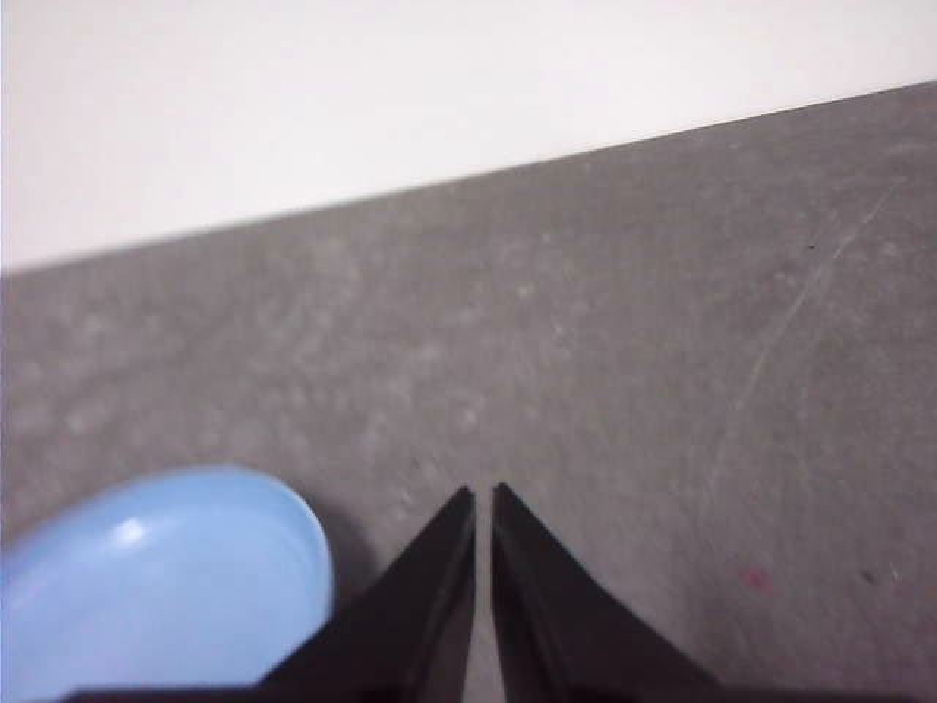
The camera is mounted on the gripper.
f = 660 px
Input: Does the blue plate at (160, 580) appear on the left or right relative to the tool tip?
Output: left
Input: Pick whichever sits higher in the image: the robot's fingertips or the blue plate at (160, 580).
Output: the robot's fingertips
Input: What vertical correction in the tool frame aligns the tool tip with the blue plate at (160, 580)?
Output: down: 139 millimetres
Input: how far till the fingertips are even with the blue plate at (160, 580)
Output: 144 millimetres
